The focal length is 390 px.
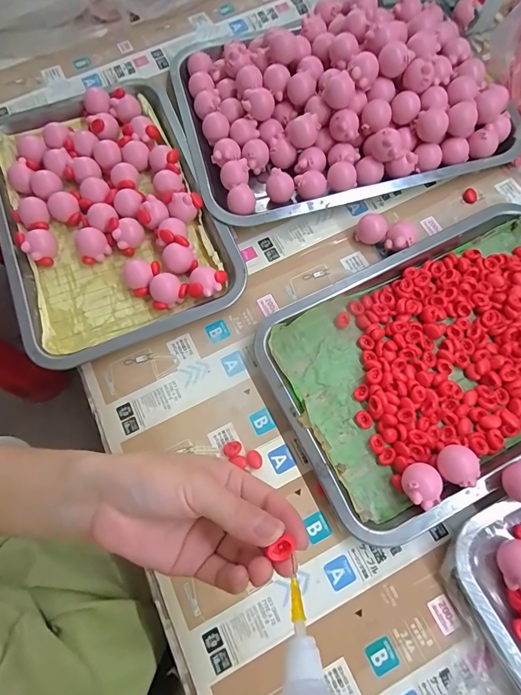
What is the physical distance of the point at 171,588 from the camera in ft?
0.988

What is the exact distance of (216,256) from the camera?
383mm

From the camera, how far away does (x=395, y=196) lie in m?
0.408

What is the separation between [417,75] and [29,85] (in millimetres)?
438

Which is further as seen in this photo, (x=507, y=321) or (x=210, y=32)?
(x=210, y=32)

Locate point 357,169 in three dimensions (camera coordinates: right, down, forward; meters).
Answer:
(0.100, -0.184, 0.396)

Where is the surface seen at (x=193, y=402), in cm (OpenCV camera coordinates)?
(-5.9, 5.0, 34.9)

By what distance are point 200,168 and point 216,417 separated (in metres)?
0.255

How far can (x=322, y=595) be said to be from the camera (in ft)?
0.965

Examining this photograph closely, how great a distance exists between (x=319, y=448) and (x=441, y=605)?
0.145 metres

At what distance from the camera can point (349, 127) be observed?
38.1 centimetres

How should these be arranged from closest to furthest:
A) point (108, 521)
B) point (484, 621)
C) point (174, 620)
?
point (108, 521), point (484, 621), point (174, 620)

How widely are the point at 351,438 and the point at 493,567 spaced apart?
0.454 feet

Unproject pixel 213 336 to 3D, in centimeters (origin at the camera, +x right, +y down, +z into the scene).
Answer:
(-4.4, -1.0, 36.9)

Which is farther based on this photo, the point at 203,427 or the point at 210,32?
the point at 210,32

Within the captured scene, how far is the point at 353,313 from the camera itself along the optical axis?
364mm

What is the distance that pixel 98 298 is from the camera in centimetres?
38.6

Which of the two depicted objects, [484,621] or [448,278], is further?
[448,278]

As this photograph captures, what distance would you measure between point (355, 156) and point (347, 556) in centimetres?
37.5

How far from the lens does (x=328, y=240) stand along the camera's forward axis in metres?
0.396

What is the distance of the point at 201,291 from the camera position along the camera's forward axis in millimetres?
356

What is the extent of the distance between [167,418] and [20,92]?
434 millimetres

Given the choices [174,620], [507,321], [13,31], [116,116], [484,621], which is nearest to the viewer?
[484,621]
